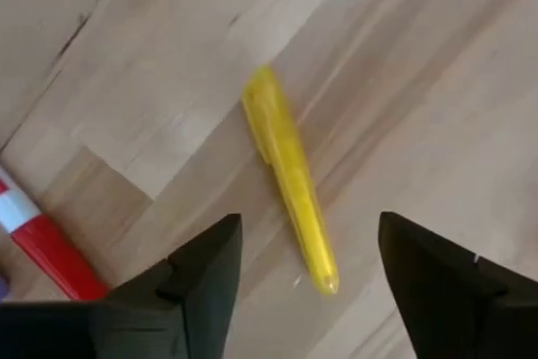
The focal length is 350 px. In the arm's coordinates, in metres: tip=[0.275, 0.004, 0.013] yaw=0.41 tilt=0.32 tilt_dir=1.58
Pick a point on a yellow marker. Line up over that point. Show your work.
Yellow marker: at (288, 177)
Spot straight below the gripper: (304, 214)
Gap right in the picture: about -0.006 m
Gap up in the picture: about 0.014 m
Picture right, in the arm's axes = (cos(yaw), sin(yaw)) = (cos(0.41), sin(0.41)) = (0.917, 0.399)
Picture up, in the arm's axes = (-sin(yaw), cos(yaw)) = (-0.399, 0.917)
Move = gap right * picture right + gap up * picture up = -0.006 * (0.917, 0.399) + 0.014 * (-0.399, 0.917) = (-0.011, 0.010) m
New position = tip + move = (0.275, 0.004) + (-0.011, 0.010) = (0.264, 0.014) m
Length of the move = sqrt((-0.011)^2 + 0.010^2) = 0.015 m
Already lined up (within 0.02 m)? 0.015 < 0.02, so yes
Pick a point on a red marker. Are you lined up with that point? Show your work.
Red marker: at (25, 225)
Spot straight below the gripper: (304, 214)
Gap right in the picture: about -0.096 m
Gap up in the picture: about -0.003 m
Picture right, in the arm's axes = (cos(yaw), sin(yaw)) = (cos(0.41), sin(0.41)) = (0.917, 0.399)
Picture up, in the arm's axes = (-sin(yaw), cos(yaw)) = (-0.399, 0.917)
Move = gap right * picture right + gap up * picture up = -0.096 * (0.917, 0.399) + (-0.003) * (-0.399, 0.917) = (-0.087, -0.041) m
New position = tip + move = (0.275, 0.004) + (-0.087, -0.041) = (0.188, -0.037) m
Length of the move = sqrt((-0.087)^2 + (-0.041)^2) = 0.096 m
Lined up (within 0.02 m)? 0.096 >= 0.02, so no
